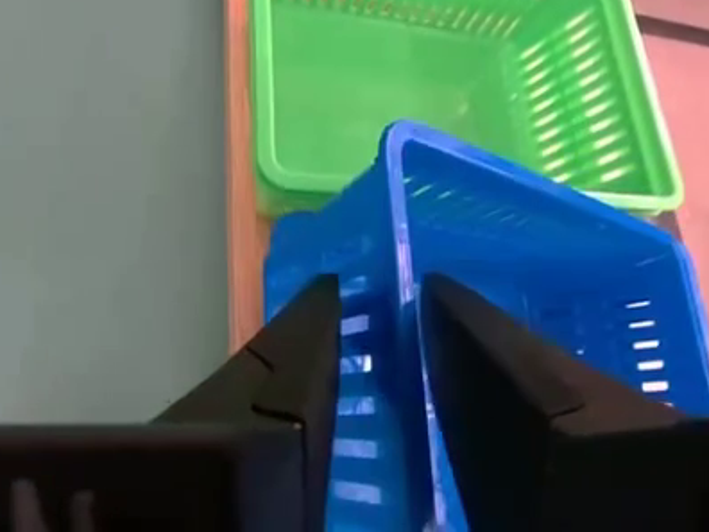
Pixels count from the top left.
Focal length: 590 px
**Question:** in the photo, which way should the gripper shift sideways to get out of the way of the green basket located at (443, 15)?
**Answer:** left

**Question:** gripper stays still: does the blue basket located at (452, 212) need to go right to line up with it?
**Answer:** no

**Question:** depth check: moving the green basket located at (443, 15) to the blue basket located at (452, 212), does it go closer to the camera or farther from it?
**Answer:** closer

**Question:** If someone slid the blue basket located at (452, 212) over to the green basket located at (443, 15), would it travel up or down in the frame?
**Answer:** up

